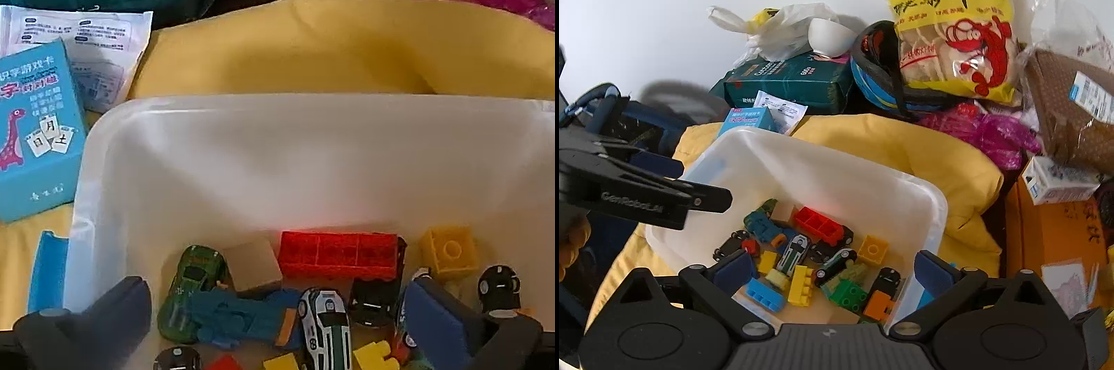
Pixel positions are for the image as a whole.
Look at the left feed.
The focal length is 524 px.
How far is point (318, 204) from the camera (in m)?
0.31
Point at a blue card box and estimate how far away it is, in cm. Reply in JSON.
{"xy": [25, 141], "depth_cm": 29.7}
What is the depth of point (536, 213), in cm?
29.8
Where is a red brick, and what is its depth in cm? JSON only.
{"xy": [342, 254], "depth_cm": 31.5}
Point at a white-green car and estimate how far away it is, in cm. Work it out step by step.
Position in the image: (327, 334)
Endpoints: (303, 339), (350, 334)
Apparent size = √((350 - 303)² + (339 - 334)²) = 47 px
True size ≈ 2.8 cm
Depth = focal length · true size / apparent size = 524 · 2.8 / 47 = 31.2 cm
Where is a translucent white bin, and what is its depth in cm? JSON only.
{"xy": [332, 125], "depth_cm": 24.6}
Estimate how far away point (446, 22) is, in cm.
37.4
